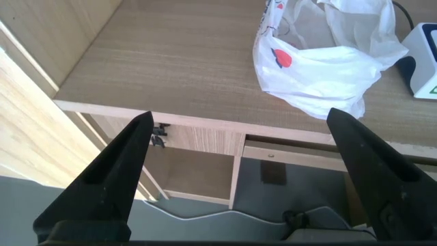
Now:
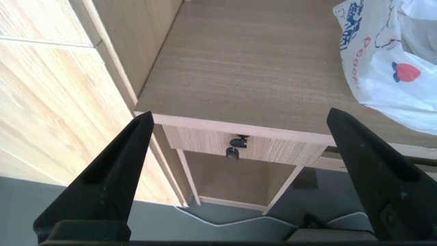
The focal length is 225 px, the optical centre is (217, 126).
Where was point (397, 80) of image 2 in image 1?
[280, 66]
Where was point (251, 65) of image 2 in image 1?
[176, 56]
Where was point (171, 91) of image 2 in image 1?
[92, 81]
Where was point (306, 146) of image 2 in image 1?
[226, 134]
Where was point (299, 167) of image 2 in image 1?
[237, 158]
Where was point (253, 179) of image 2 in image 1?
[218, 173]
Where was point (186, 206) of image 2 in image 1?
[153, 200]
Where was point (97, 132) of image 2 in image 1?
[32, 121]
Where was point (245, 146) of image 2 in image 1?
[165, 134]
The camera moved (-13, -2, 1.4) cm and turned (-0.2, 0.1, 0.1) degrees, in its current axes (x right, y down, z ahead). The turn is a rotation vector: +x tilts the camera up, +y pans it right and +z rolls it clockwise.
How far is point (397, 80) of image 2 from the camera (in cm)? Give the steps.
Match in image 1: (280, 66)
Lens distortion: small
With the camera's turn undone = (280, 66) rotated by (0.2, -0.1, -0.1) degrees = (280, 65)
Disparity in x = 280 - 397 = -117 px
Pixels from centre = 280 - 217 = 63 px
Depth = (focal length * move right - pixels from centre * move ahead) / disparity = (225 * (-13) - 63 * 1.4) / (-117) = (-2925 - 88.2) / (-117) = -3013.2 / (-117) = 25.8 cm
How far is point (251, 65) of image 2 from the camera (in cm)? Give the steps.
Match in image 1: (176, 56)
Lens distortion: small
With the camera's turn undone = (176, 56) rotated by (0.2, -0.1, -0.1) degrees = (175, 55)
Disparity in x = 175 - 251 = -76 px
Pixels from centre = 175 - 217 = -42 px
Depth = (focal length * move right - pixels from centre * move ahead) / disparity = (225 * (-13) - (-42) * 1.4) / (-76) = (-2925 - (-58.8)) / (-76) = -2866.2 / (-76) = 37.7 cm
